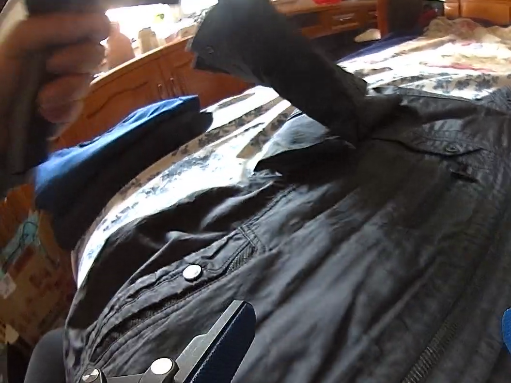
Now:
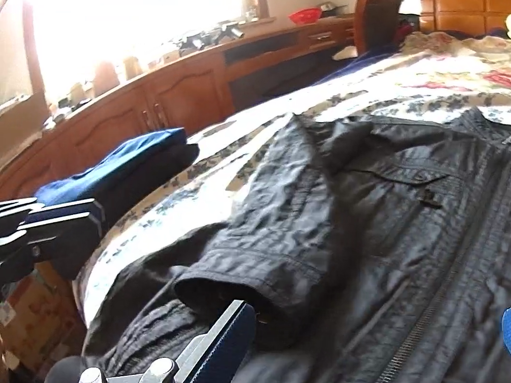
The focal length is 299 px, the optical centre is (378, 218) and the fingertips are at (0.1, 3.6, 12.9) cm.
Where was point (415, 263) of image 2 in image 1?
[449, 238]
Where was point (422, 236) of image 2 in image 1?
[457, 209]
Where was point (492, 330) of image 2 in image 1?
out of view
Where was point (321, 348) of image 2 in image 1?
[336, 335]
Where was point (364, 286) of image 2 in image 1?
[391, 262]
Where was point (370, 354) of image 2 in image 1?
[398, 343]
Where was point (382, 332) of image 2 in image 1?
[413, 317]
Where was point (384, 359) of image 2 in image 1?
[415, 349]
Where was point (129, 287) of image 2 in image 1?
[118, 253]
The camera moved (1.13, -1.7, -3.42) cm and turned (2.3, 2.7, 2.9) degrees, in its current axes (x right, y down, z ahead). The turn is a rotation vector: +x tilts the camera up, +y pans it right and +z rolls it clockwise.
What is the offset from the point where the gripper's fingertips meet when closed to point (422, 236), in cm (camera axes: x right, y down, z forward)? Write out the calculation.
In image 1: (457, 209)
Lens distortion: small
With the camera's turn undone = (457, 209) rotated by (-2.3, -2.7, -2.9) degrees = (442, 217)
Shift in x = 442 - 422 = 20 px
Pixels from centre = 442 - 378 = 64 px
Depth = (focal length * move right - pixels from centre * move ahead) / shift = (299 * 1.13 - 64 * (-3.42)) / 20 = (337.87 - (-218.88)) / 20 = 556.75 / 20 = 27.8 cm
Right of the camera = (x - centre x) * depth / focal length = (422 - 378) * 27.8 / 299 = 4.1 cm
Down from the camera = (y - centre y) * depth / focal length = (236 - 218) * 27.8 / 299 = 1.7 cm
Offset = (right, down, depth) - fingertips = (4.1, 1.7, 27.8) - (0.1, 3.6, 12.9) = (4.0, -1.9, 14.9) cm
Would closing now pinch that exact spot? no
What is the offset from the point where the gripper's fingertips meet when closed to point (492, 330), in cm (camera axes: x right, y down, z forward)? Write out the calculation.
In image 1: out of view, so can't triangulate
Depth by eye ≈ 17.7 cm
Right of the camera ≈ 7.5 cm
Down from the camera ≈ 7.5 cm
Offset = (right, down, depth) - fingertips = (7.5, 7.5, 17.7) - (0.1, 3.6, 12.9) = (7.4, 3.9, 4.8) cm
Would closing now pinch that exact spot? no
